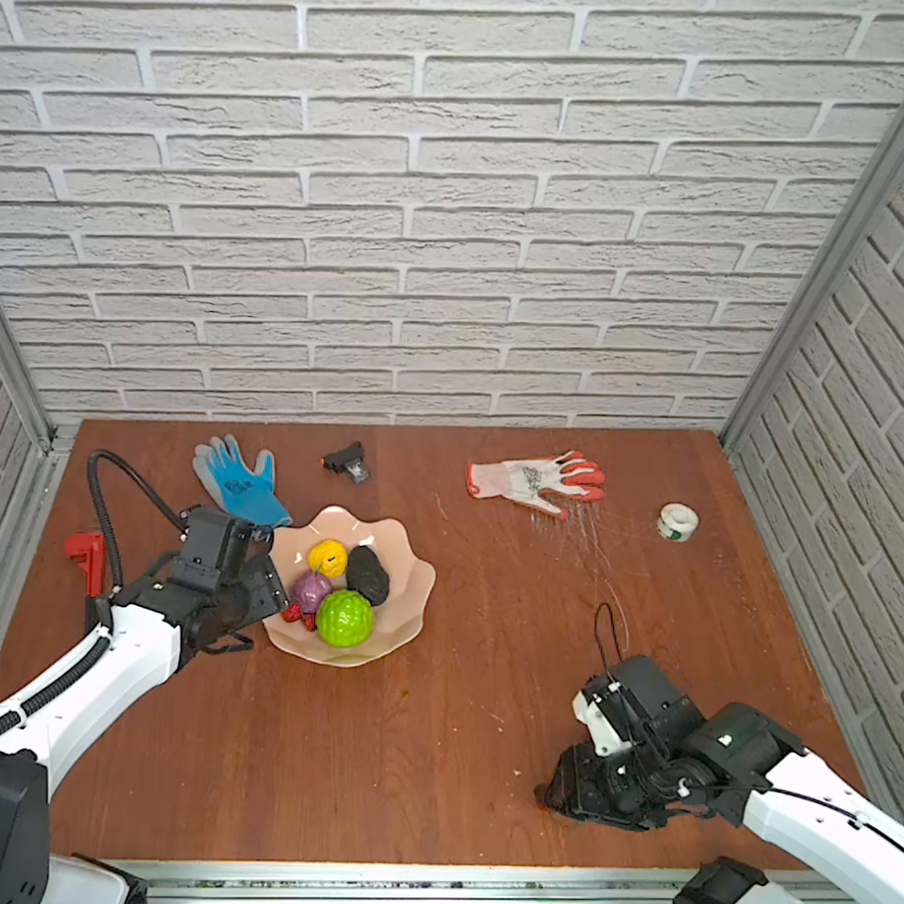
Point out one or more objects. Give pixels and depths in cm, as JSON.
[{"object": "green bumpy fake fruit", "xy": [346, 618], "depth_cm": 92.3}, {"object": "purple fake fruit", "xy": [311, 588], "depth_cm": 98.1}, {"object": "dark fake avocado", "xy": [366, 576], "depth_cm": 98.8}, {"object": "white tape roll", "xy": [675, 522], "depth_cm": 110.6}, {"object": "red white work glove", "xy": [536, 481], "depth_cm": 118.1}]
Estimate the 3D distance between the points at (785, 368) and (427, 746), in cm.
82.2
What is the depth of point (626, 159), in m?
0.930
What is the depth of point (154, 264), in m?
1.039
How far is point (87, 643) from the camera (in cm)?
55.5
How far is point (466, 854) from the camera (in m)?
0.819
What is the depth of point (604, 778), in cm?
70.2
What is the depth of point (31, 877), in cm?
45.2
